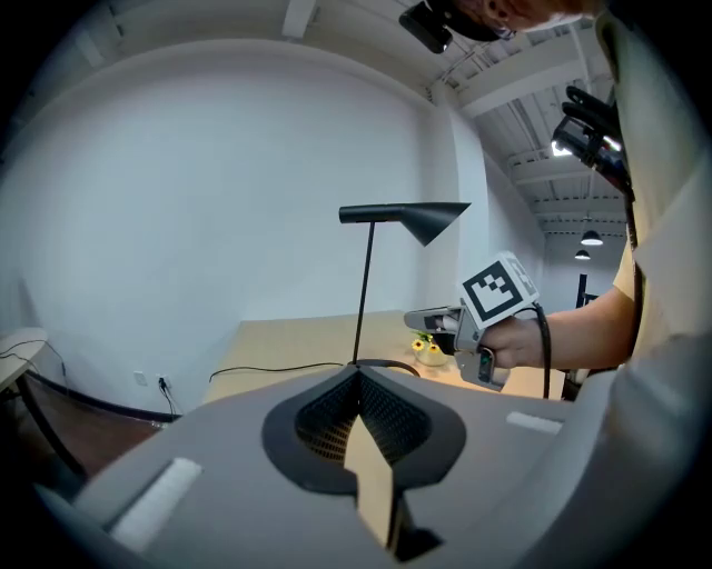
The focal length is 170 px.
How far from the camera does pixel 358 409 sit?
0.097m

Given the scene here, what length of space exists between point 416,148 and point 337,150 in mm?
668

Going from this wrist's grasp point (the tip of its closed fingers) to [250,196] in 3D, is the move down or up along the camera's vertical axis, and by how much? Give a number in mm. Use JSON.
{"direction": "up", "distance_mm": 467}

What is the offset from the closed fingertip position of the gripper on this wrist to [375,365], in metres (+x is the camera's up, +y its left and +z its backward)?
(-0.182, -0.048, -0.336)

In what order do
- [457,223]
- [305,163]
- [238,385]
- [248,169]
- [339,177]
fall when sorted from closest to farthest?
1. [238,385]
2. [248,169]
3. [305,163]
4. [339,177]
5. [457,223]

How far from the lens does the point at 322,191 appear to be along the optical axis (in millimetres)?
820

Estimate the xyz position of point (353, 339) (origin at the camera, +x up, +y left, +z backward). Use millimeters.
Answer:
(-230, 10, -653)

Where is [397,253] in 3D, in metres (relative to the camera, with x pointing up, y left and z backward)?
(0.188, -0.275, -1.075)

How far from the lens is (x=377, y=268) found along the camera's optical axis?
1.024 meters

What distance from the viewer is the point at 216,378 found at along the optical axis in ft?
1.065

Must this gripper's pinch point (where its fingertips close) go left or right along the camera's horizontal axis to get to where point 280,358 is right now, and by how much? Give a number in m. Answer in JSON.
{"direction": "left", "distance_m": 0.241}

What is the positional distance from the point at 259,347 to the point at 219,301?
37.7cm

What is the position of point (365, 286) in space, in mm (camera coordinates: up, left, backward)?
(-9, -24, -413)

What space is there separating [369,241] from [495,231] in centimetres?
227.6

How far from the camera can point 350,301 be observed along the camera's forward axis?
0.977m

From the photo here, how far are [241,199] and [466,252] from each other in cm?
139.4

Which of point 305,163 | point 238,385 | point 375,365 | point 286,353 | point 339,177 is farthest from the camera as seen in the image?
point 339,177

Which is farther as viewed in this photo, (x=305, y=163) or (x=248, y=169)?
(x=305, y=163)

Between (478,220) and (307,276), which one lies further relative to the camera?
(478,220)

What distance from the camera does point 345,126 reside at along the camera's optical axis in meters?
0.800

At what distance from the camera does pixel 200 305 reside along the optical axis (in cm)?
63.4

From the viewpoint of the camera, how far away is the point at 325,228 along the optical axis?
857mm

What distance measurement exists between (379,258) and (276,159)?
0.798m

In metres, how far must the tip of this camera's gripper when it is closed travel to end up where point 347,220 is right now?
0.346

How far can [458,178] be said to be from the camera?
959 mm

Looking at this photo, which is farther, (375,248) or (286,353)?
(375,248)

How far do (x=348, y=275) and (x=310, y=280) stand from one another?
0.709 ft
